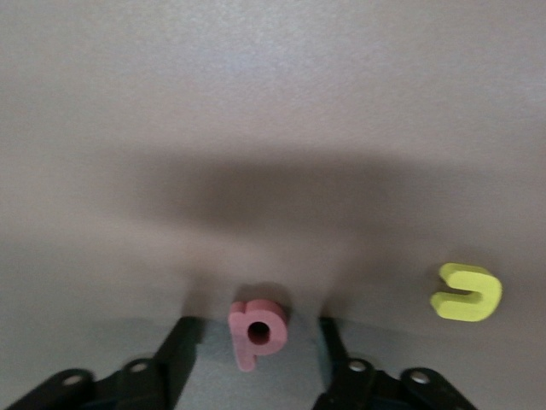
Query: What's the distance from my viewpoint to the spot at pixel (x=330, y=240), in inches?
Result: Approximately 5.5 in.
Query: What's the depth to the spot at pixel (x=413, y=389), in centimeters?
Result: Around 9.9 cm.
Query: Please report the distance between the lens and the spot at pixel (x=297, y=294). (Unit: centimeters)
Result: About 14.7 cm from the camera.
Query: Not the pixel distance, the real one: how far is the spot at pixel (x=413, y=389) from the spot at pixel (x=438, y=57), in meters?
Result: Looks like 0.112 m.
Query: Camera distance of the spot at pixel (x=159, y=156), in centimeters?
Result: 13.1 cm.
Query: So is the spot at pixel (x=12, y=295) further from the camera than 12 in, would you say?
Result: no
